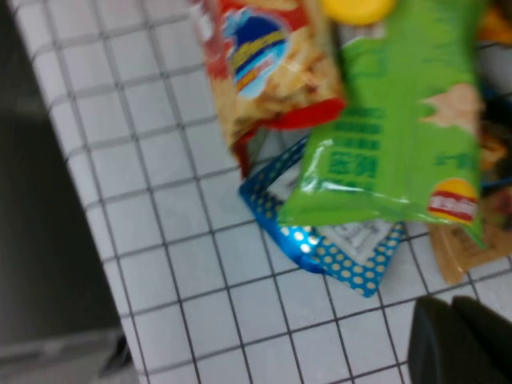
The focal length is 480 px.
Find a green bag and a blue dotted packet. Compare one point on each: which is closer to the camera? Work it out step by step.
Green bag: at (397, 159), depth ≈ 30.8 cm
Blue dotted packet: at (312, 251), depth ≈ 37.6 cm
Compare the depths: 30.8 < 37.6
Closer: green bag
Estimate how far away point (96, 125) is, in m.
0.413
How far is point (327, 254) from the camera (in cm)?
37.5
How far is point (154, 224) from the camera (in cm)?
41.0
